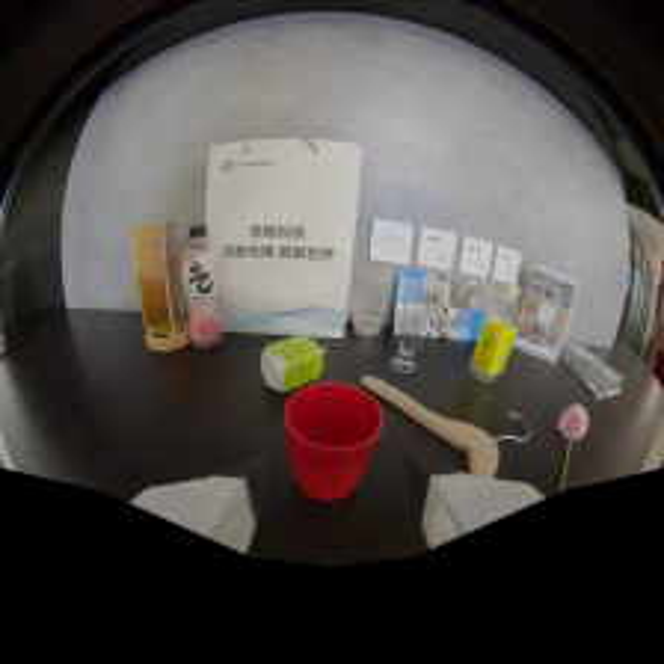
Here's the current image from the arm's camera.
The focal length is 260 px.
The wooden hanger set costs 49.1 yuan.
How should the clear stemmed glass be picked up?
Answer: Gently, with a light grip
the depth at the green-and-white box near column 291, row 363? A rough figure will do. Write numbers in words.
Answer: thirty-two centimetres
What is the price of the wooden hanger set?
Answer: The wooden hanger set costs 49.1 yuan.
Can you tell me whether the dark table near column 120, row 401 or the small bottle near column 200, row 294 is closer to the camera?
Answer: the dark table
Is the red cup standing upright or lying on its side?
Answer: Standing upright
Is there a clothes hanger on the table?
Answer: Yes, there is
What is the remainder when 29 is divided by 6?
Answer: The remainder is 5.
